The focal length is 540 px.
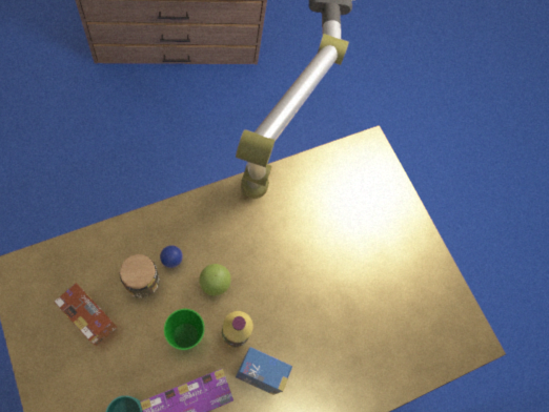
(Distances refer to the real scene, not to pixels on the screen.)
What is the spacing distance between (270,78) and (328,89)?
0.290m

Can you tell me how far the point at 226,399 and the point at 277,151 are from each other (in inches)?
57.59

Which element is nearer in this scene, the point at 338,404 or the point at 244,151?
the point at 244,151

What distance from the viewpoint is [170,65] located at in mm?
2616

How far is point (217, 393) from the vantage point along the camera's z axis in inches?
48.40

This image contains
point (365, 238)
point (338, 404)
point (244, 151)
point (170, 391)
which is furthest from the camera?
point (365, 238)

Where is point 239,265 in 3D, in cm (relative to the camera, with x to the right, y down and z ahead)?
(-9.1, 15.4, 141.7)

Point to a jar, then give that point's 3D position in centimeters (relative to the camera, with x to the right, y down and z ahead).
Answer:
(139,275), at (-31.5, 16.3, 127.1)

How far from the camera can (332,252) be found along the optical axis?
4.791ft

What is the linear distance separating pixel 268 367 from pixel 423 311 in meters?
0.484

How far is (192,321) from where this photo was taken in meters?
1.311

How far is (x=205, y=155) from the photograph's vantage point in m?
2.465

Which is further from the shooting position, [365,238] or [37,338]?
[365,238]

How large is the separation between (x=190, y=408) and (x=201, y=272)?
1.025 feet

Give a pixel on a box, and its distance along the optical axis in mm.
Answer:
(264, 371), 1162 mm

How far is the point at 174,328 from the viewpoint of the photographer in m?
1.317

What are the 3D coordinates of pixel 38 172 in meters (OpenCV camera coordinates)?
(-1.021, -0.143, 2.339)

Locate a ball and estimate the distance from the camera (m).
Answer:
(170, 256), 1.347 m

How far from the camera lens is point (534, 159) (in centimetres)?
266.8

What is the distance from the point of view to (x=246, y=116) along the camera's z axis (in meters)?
2.564
